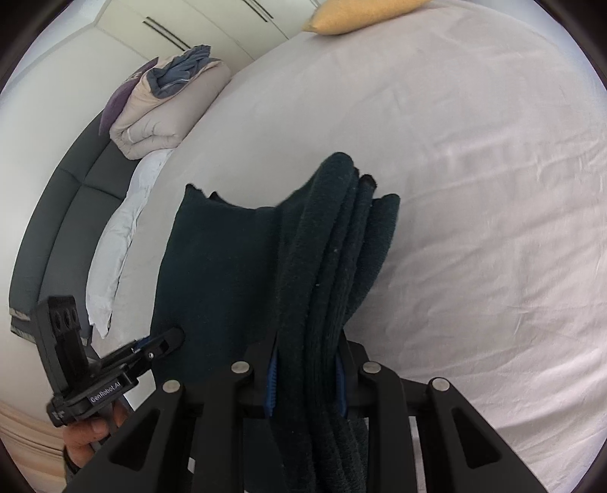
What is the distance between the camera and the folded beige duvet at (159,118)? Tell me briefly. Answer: 84.5cm, roughly.
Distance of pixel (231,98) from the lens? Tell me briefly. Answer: Around 77.3cm.
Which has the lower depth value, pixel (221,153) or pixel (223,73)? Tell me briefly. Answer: Pixel (221,153) is nearer the lens.
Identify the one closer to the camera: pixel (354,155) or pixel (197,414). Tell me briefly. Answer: That would be pixel (197,414).
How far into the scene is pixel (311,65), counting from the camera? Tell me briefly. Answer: It's about 46.4cm away.
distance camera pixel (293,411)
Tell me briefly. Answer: 9.0cm from the camera.
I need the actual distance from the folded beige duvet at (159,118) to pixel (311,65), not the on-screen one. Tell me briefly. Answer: roughly 84.8cm
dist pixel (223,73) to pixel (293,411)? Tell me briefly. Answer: Best guess: 159.5cm.
